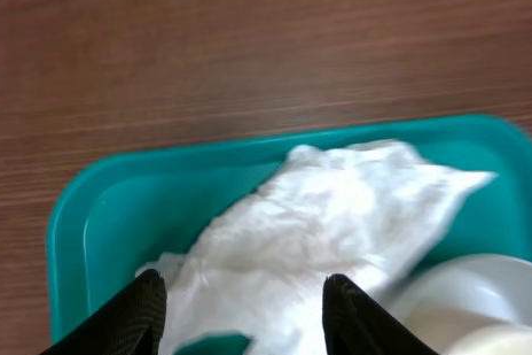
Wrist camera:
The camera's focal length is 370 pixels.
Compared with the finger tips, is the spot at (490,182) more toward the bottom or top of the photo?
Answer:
top
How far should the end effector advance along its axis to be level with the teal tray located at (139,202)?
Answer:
123 mm
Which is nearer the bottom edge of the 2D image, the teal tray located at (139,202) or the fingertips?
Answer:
the fingertips
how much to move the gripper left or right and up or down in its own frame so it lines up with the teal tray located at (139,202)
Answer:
left by 66 mm; down by 54 mm
